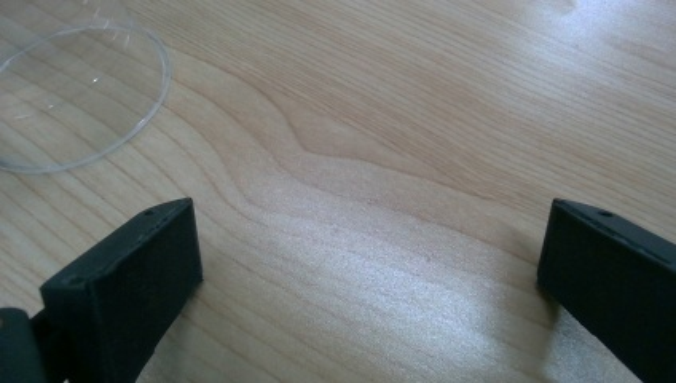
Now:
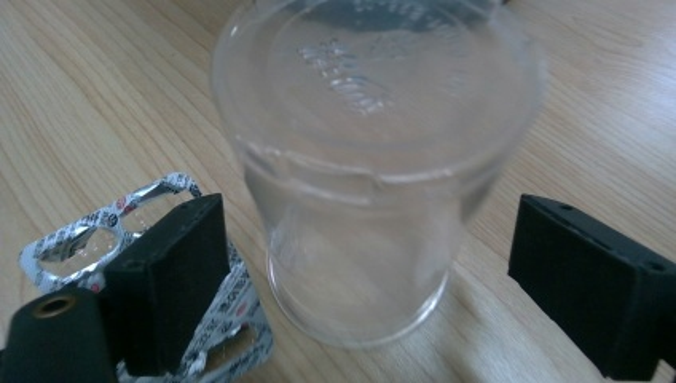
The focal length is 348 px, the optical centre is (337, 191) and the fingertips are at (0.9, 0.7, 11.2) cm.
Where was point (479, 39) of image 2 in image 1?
out of view
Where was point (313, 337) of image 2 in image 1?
[11, 171]
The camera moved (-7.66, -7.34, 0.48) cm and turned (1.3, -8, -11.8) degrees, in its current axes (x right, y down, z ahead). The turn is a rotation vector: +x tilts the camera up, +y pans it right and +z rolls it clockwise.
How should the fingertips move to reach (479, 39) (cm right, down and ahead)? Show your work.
Same point in image 1: out of view, so can't triangulate
Depth ~ 17.6 cm
Right of the camera = (x - centre x) * depth / focal length = (479 - 337) * 17.6 / 348 = 7.2 cm
Down from the camera = (y - centre y) * depth / focal length = (39 - 191) * 17.6 / 348 = -7.7 cm
Offset = (right, down, depth) - fingertips = (7.2, -7.7, 17.6) - (0.9, 0.7, 11.2) = (6.3, -8.4, 6.4) cm
Would the fingertips close on that exact spot? no
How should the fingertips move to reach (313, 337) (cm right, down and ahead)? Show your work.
Same point in image 1: (11, 171)
Lens distortion: small
Without the rotation = (11, 171) rotated by (-1.3, 8, 11.8) degrees = (101, 126)
Disparity in x = 101 - 313 = -212 px
Pixels from centre = 101 - 337 = -236 px
Depth = (focal length * move right - pixels from centre * move ahead) / disparity = (348 * (-7.66) - (-236) * 0.48) / (-212) = (-2665.68 - (-113.28)) / (-212) = -2552.4 / (-212) = 12.0 cm
Right of the camera = (x - centre x) * depth / focal length = (313 - 337) * 12.0 / 348 = -0.8 cm
Down from the camera = (y - centre y) * depth / focal length = (337 - 191) * 12.0 / 348 = 5.0 cm
Offset = (right, down, depth) - fingertips = (-0.8, 5.0, 12.0) - (0.9, 0.7, 11.2) = (-1.7, 4.3, 0.8) cm
Would the fingertips close on that exact spot? no
